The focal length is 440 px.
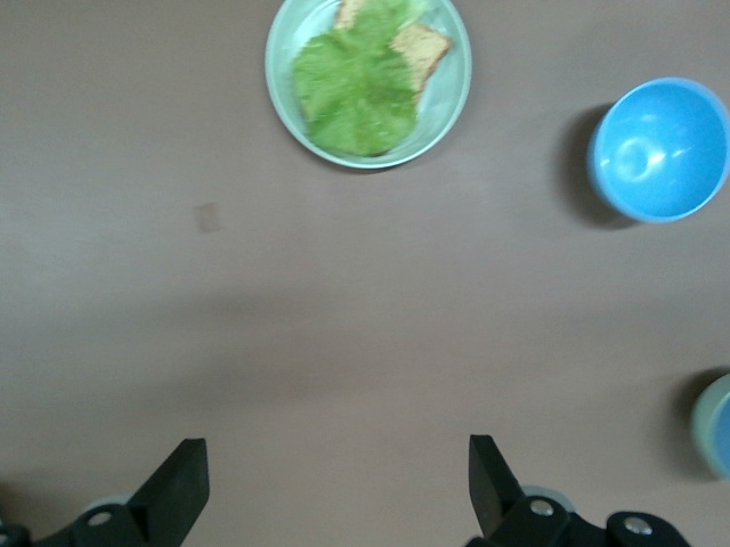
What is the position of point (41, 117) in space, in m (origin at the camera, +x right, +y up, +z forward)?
(-0.333, 0.163, 0.446)

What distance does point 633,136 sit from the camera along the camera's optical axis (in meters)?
0.46

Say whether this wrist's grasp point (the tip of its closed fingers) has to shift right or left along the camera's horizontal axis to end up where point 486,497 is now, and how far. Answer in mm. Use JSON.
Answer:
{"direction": "right", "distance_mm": 44}

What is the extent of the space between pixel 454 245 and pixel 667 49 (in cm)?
30.5

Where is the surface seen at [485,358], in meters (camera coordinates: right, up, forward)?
(0.130, -0.089, 0.492)

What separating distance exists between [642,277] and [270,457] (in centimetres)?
46.1

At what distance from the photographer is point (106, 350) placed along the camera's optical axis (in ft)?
1.55

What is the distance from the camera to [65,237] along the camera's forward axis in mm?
460

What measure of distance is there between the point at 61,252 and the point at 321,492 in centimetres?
38.5

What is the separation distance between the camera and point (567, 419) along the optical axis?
503 mm

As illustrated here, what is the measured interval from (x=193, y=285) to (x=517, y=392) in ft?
1.23

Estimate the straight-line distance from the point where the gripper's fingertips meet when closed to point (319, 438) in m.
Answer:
0.35

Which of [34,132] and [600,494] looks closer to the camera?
[34,132]

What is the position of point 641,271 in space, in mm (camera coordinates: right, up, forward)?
(303, 7, 487)

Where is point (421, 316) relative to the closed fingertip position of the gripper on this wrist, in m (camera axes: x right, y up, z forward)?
(0.068, 0.021, 0.320)

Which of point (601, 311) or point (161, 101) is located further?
point (601, 311)

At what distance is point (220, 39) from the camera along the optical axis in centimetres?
44.5

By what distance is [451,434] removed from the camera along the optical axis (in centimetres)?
50.0

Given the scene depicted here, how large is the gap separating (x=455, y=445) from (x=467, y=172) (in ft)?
1.00

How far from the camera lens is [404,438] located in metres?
0.50

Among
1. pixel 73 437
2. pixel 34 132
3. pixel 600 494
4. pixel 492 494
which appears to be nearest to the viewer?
pixel 492 494

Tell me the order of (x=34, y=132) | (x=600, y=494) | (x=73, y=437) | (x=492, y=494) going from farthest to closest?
1. (x=600, y=494)
2. (x=73, y=437)
3. (x=34, y=132)
4. (x=492, y=494)

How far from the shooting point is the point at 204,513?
0.50 meters

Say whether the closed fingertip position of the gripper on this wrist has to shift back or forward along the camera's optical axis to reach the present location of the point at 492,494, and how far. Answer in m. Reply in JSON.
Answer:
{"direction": "back", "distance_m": 0.045}

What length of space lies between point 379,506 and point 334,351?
19.1 centimetres

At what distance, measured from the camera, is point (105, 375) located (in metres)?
0.48
